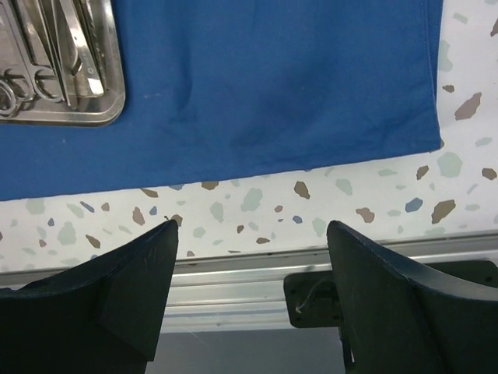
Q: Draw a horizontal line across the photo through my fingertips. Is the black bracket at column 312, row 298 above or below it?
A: below
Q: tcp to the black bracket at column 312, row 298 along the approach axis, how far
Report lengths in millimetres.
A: ~36 millimetres
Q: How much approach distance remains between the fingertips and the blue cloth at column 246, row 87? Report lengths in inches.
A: ~4.9 inches
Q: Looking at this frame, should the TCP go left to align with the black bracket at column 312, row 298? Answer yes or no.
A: no
